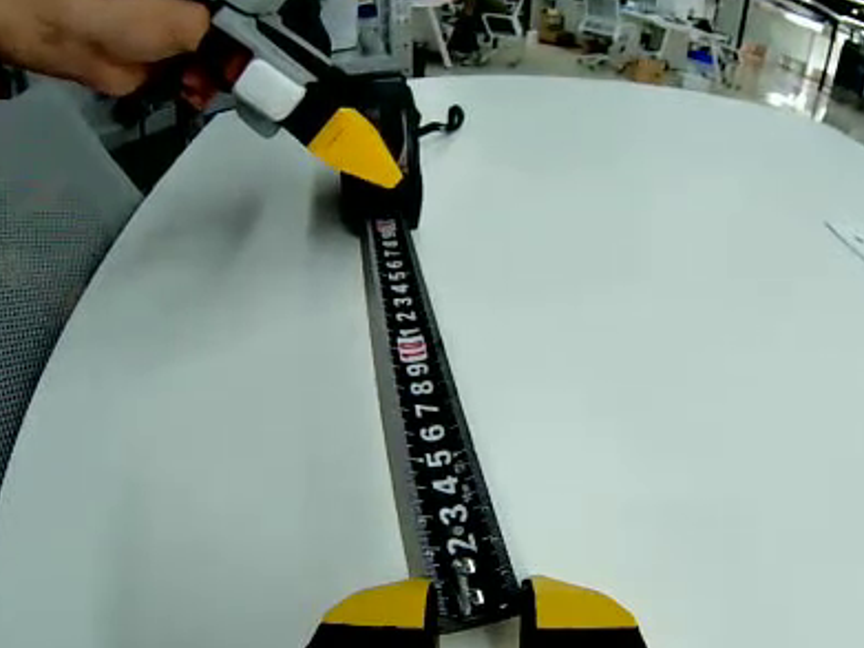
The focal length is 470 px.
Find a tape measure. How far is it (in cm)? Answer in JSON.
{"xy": [458, 549], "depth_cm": 11.9}
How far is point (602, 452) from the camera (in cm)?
16.3
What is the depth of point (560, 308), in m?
0.22
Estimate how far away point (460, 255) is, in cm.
24.9
